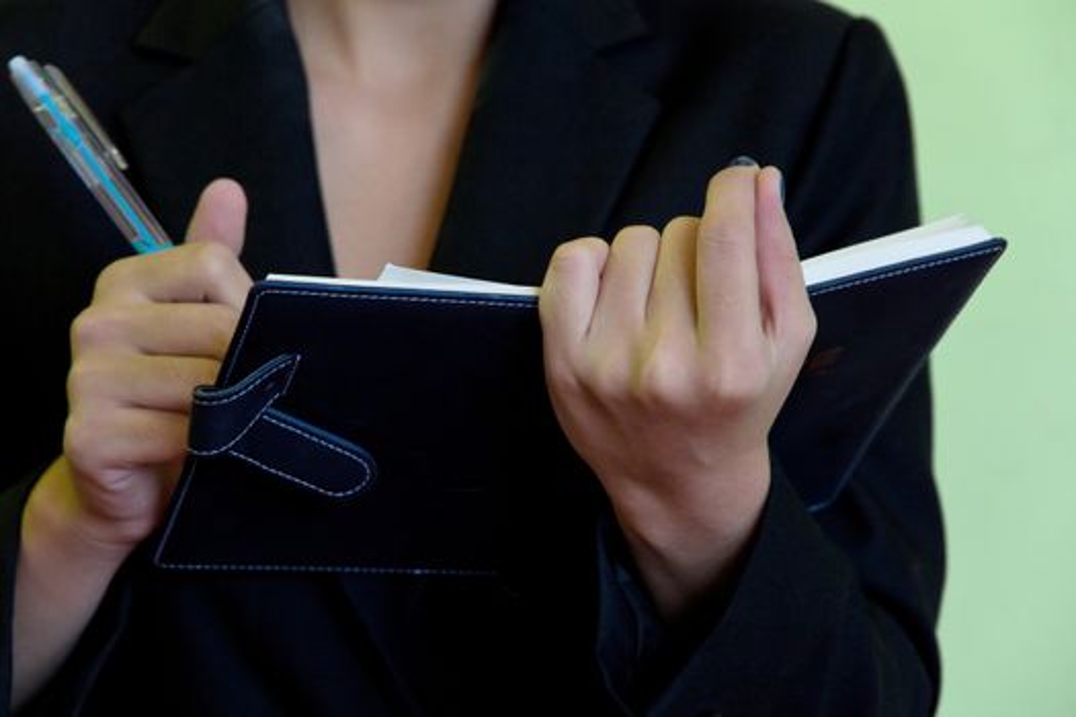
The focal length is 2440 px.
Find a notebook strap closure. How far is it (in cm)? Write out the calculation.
Pixel: (275, 435)
Edges: (195, 392), (369, 482)
Apparent size = sqrt((369 - 195)**2 + (482 - 392)**2) = 196 px
Actual size ~ 6.3 cm
Distance = focal length * actual size / apparent size = 2440 * 6.3 / 196 = 78.4 cm
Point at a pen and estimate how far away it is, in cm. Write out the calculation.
Pixel: (87, 150)
Edges: (19, 56), (158, 248)
Apparent size = sqrt((158 - 19)**2 + (248 - 56)**2) = 237 px
Actual size ~ 8.3 cm
Distance = focal length * actual size / apparent size = 2440 * 8.3 / 237 = 85.5 cm
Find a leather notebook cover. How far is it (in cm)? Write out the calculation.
Pixel: (476, 425)
Edges: (181, 480), (956, 314)
Apparent size = sqrt((956 - 181)**2 + (480 - 314)**2) = 793 px
Actual size ~ 26.1 cm
Distance = focal length * actual size / apparent size = 2440 * 26.1 / 793 = 80.3 cm
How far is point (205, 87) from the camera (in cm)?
96.9
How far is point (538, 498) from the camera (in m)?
0.834
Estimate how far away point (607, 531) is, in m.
0.823
